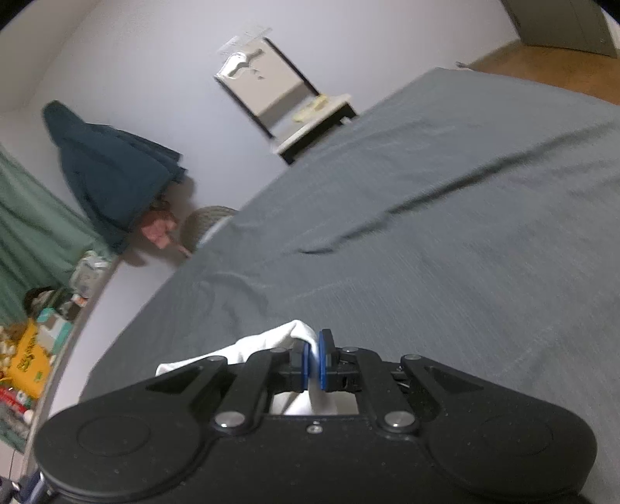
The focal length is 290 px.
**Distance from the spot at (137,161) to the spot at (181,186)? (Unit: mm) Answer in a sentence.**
The distance is about 381 mm.

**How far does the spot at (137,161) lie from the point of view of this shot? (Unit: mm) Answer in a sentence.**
It's roughly 1107 mm from the lens.

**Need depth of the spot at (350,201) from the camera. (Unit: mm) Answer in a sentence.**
It's about 291 mm away.

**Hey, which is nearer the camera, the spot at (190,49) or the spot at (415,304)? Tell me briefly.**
Should be the spot at (415,304).

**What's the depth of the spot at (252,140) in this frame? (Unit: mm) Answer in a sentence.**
I'd say 1434 mm.

